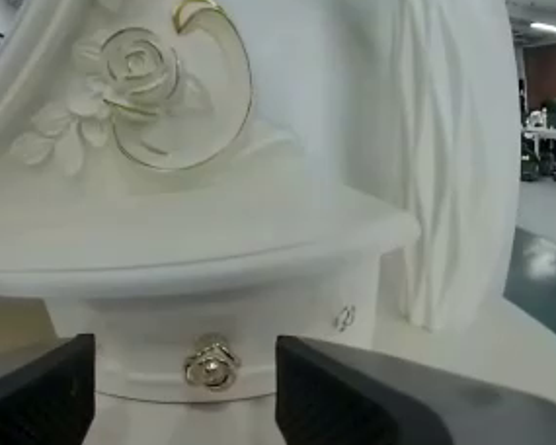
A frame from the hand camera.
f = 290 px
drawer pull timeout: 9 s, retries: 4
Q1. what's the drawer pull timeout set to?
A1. 9 s

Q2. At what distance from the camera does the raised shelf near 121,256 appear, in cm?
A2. Around 10.9 cm

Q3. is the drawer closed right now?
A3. Yes, the drawer looks closed.

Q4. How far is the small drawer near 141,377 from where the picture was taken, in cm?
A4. Around 13.3 cm

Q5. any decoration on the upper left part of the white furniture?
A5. There's a raised rose with leaves and a curled scroll with gold trim.

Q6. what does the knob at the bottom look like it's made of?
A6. shiny metal

